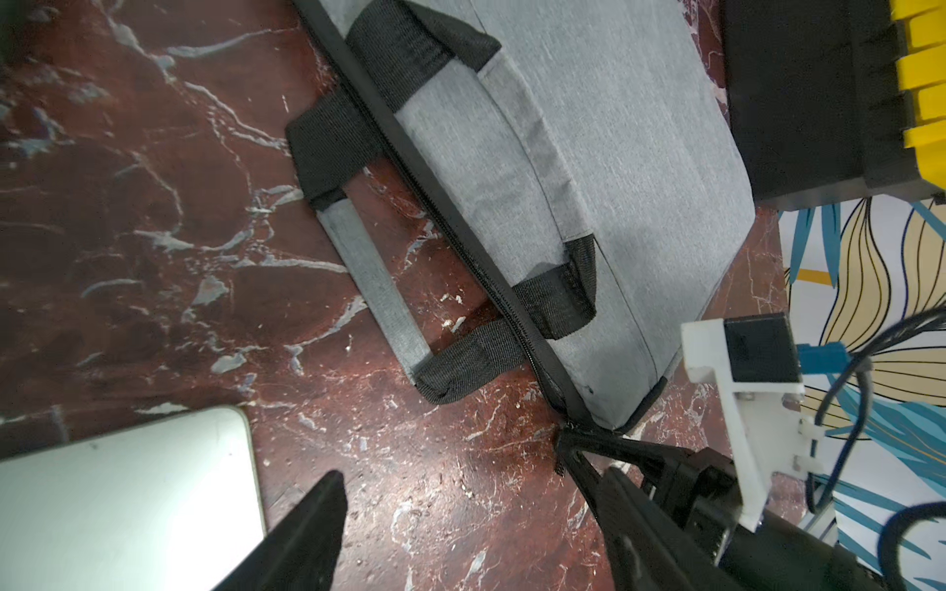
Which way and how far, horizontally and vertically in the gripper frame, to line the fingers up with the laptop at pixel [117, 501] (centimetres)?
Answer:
left 13.4 centimetres, down 3.3 centimetres
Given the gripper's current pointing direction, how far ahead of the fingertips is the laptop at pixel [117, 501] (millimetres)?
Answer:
about 16 millimetres
